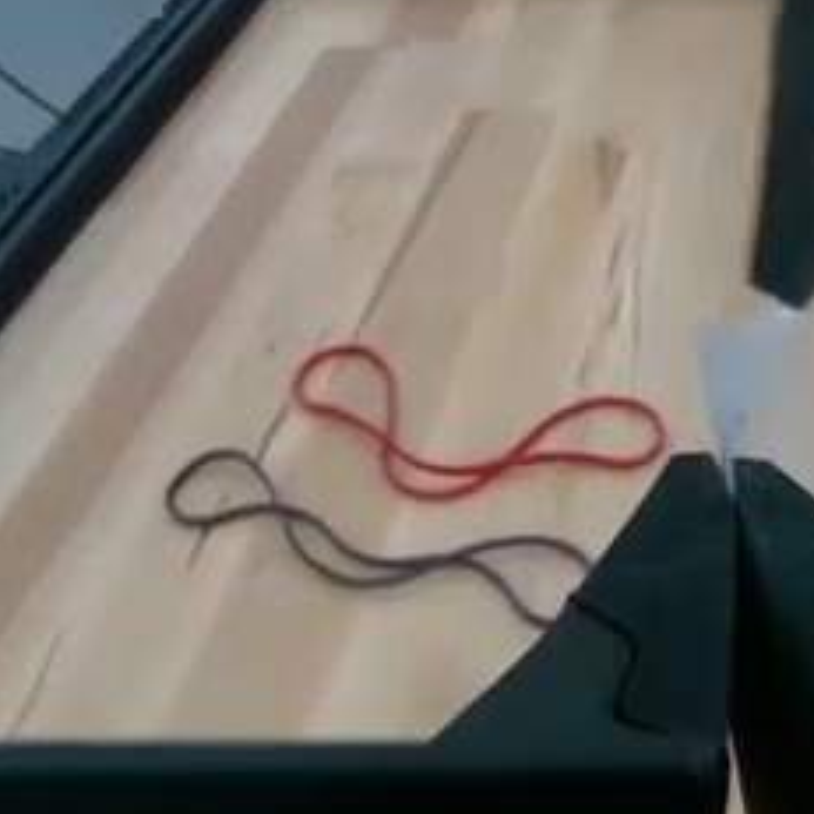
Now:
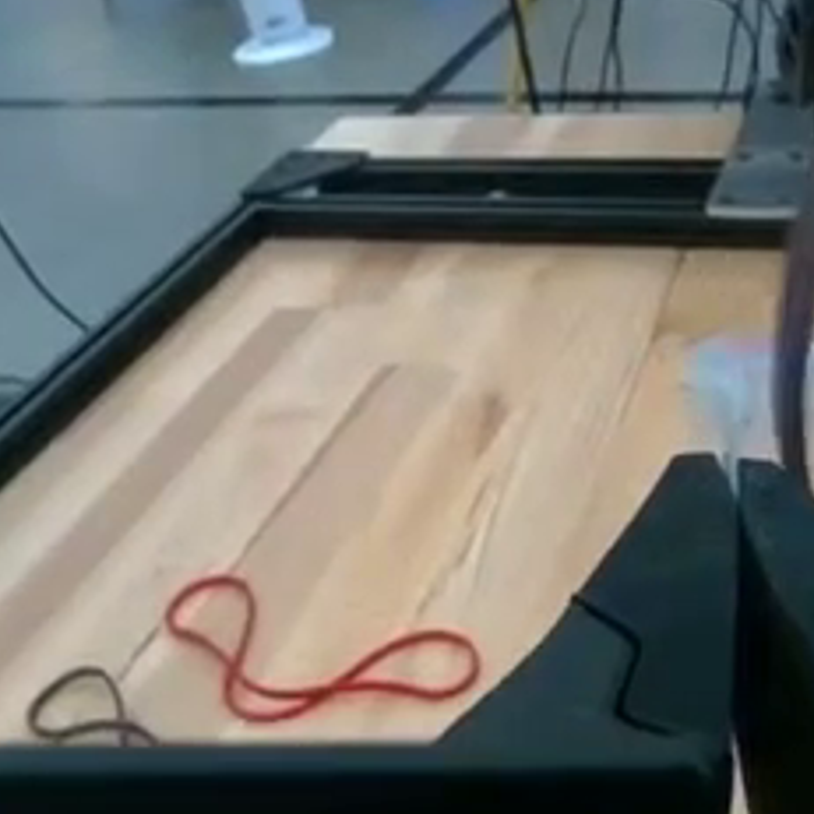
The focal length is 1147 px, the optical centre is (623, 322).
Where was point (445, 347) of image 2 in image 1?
[536, 89]
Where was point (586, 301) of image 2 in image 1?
[682, 36]
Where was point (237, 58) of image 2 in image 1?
out of view
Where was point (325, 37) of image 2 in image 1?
out of view
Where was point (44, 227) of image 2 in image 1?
out of view
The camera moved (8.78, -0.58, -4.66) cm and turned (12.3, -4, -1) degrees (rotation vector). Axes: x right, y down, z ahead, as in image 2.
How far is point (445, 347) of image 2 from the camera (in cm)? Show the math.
Match in image 1: (536, 89)
Lens distortion: small
Corrected for the turn = (536, 89) rotated by (-12.3, 4, 1) degrees = (619, 338)
Disparity in x = 619 - 445 = 174 px
Pixels from centre = 619 - 623 = -4 px
Depth = (focal length * move right - pixels from centre * move ahead) / disparity = (1147 * 8.78 - (-4) * (-4.66)) / 174 = (10070.66 - 18.64) / 174 = 10052.02 / 174 = 57.8 cm
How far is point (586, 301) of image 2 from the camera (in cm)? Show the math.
Match in image 1: (682, 36)
Lens distortion: small
Corrected for the turn = (682, 36) rotated by (-12.3, 4, 1) degrees = (763, 289)
Disparity in x = 763 - 586 = 177 px
Pixels from centre = 763 - 623 = 140 px
Depth = (focal length * move right - pixels from centre * move ahead) / disparity = (1147 * 8.78 - 140 * (-4.66)) / 177 = (10070.66 - (-652.4)) / 177 = 10723.06 / 177 = 60.6 cm
